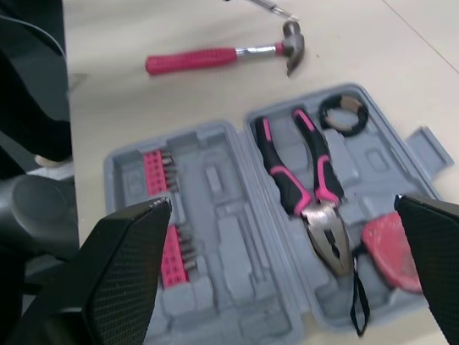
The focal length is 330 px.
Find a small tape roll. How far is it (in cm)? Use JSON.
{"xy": [346, 102], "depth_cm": 31.7}
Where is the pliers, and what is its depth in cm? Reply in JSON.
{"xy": [323, 225], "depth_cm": 24.9}
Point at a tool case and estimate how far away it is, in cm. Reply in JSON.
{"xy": [258, 275], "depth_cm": 24.0}
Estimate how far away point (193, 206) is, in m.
0.278
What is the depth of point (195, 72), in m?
0.382
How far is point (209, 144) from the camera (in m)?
0.310
